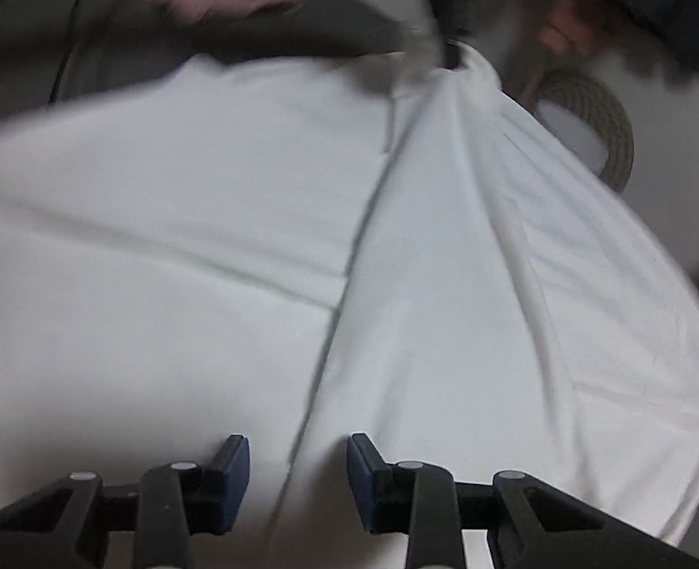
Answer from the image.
The distance between the camera and the spot at pixel [390, 137] comes out to 0.34 m.
The distance between the camera and the spot at pixel [207, 374] comes out to 0.19 m.
The distance between the camera and the spot at pixel [14, 259] comes out to 0.19 m.
The distance between the camera and the spot at pixel [479, 217] comes out to 0.30 m.
The distance between the camera and the spot at pixel [435, 364] comes out to 0.22 m.
The distance between the camera and the spot at pixel [570, 273] comes out to 0.30 m.
Straight-line distance, the spot at pixel [479, 217] to the spot at pixel [14, 259]: 0.28 m.
